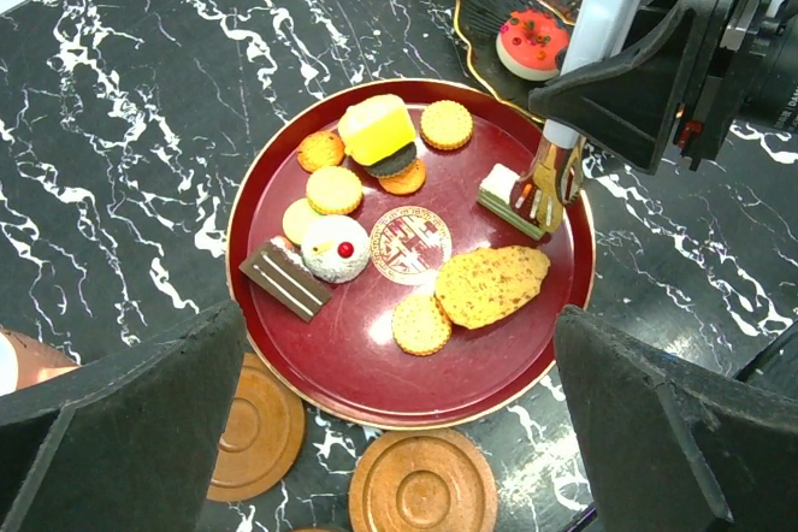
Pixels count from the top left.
**sideways move needed to align with the red tray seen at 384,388?**
1.4 centimetres left

**How far does the chocolate slice seen at 267,267 sit from the gripper fingertips?**
around 27.4 centimetres

**Ignoring left-right and up-down, how far ahead of the fingers along the gripper's axis is the biscuit seen at 420,324?**
around 13.7 centimetres

